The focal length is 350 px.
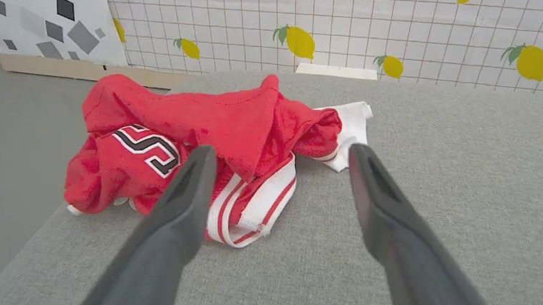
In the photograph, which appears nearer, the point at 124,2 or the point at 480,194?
the point at 480,194

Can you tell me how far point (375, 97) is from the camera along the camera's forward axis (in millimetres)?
424

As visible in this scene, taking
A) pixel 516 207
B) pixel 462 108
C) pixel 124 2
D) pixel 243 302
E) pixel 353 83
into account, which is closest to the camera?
pixel 243 302

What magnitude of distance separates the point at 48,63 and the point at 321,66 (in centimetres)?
98.4

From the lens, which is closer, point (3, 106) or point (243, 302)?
point (243, 302)

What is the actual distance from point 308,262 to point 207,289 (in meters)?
0.071

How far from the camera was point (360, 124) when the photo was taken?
1.125ft

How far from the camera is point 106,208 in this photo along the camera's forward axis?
0.298 m

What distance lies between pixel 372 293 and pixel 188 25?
97.4 cm

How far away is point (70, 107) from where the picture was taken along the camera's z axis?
3.732ft

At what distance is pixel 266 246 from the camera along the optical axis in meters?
0.260

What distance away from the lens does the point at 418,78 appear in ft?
3.172

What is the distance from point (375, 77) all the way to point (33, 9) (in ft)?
3.632

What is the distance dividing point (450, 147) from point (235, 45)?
0.813 m

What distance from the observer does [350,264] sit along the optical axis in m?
0.246

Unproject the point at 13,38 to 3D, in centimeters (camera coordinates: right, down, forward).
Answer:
(-91.8, -40.6, 118.8)

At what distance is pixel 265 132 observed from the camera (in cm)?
25.9

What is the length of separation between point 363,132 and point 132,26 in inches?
38.15

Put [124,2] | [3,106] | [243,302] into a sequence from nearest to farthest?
[243,302] → [124,2] → [3,106]

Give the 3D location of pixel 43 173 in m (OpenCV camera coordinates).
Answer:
(-0.600, 0.055, 0.909)

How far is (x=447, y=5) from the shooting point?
2.733ft

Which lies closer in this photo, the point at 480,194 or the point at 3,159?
the point at 480,194

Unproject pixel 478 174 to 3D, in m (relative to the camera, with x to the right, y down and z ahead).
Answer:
(0.179, 0.019, 0.305)
